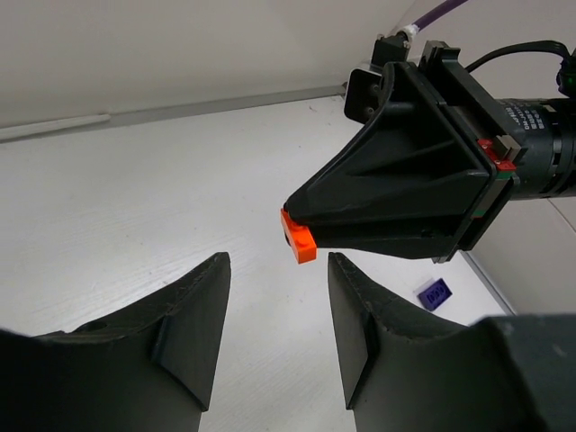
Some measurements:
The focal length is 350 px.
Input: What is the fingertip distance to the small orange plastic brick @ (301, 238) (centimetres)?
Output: About 1.6 centimetres.
